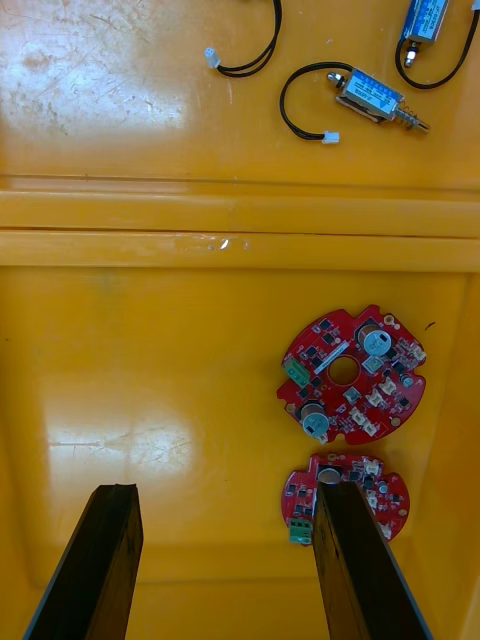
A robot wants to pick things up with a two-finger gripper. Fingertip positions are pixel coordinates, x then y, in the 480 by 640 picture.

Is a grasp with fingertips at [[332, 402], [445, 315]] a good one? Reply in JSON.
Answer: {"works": false, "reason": "finger_hits_object"}

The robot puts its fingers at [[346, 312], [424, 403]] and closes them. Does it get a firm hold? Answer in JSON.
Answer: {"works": true}

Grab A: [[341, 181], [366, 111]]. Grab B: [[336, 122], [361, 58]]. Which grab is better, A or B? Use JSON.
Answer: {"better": "B", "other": "finger_hits_object"}

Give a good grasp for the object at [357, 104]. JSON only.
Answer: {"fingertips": [[359, 137], [392, 70]]}

